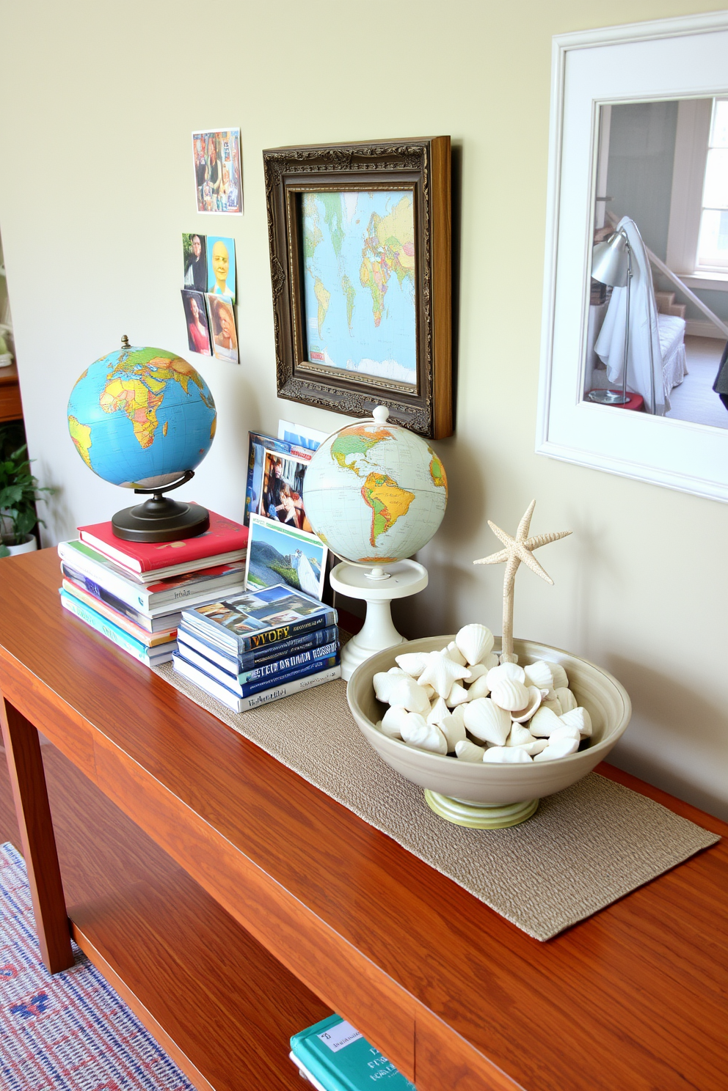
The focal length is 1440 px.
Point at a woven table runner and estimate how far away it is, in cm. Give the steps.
Position in the image: (486, 864)
Opposite edges: (154, 668), (652, 878)
Size in pixels = sqrt((652 - 154)**2 + (878 - 668)**2) = 540 px
Physical size ~ 59.6 cm
Distance = focal length * physical size / size in pixels = 1440 * 59.6 / 540 = 158.9 cm
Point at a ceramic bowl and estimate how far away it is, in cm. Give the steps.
Position in the image: (485, 778)
Opposite edges: (371, 746), (622, 732)
Size in pixels = sqrt((622 - 371)**2 + (746 - 732)**2) = 251 px
Physical size ~ 26.9 cm
Distance = focal length * physical size / size in pixels = 1440 * 26.9 / 251 = 154.3 cm
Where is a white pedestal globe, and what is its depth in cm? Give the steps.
Position in the image: (376, 520)
Opposite edges: (371, 655), (378, 406)
Size in pixels = sqrt((378 - 371)**2 + (655 - 406)**2) = 249 px
Physical size ~ 30.9 cm
Distance = focal length * physical size / size in pixels = 1440 * 30.9 / 249 = 178.7 cm
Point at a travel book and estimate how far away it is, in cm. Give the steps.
Position in the image: (152, 590)
Opposite edges: (62, 567), (241, 590)
Size in pixels = sqrt((241 - 62)**2 + (590 - 567)**2) = 180 px
Physical size ~ 26.0 cm
Distance = focal length * physical size / size in pixels = 1440 * 26.0 / 180 = 208.0 cm
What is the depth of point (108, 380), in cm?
203.0
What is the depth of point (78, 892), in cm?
234.3
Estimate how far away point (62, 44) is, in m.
2.613
